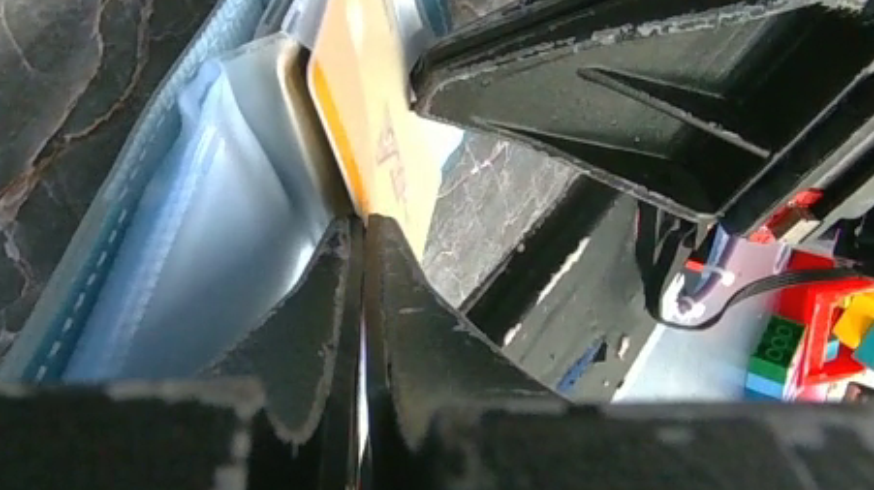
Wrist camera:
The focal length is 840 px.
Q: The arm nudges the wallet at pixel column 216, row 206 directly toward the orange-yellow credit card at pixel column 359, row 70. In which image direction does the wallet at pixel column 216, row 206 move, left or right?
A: Right
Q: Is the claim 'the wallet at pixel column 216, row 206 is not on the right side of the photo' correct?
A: Yes
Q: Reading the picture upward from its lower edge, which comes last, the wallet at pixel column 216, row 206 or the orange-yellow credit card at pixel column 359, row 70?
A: The orange-yellow credit card
